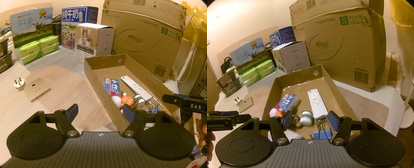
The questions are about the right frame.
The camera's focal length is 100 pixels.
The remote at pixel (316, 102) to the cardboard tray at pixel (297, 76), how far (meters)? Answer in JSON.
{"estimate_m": 0.174}

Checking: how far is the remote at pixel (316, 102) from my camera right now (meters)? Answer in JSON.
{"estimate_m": 0.295}

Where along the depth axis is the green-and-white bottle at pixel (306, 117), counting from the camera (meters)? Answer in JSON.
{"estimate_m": 0.243}

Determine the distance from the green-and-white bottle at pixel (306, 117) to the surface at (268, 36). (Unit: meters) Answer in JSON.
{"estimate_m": 1.856}

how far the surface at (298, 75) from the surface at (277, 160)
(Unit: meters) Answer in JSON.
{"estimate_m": 0.393}

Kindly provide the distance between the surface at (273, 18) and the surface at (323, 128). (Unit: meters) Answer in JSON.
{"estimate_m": 2.088}

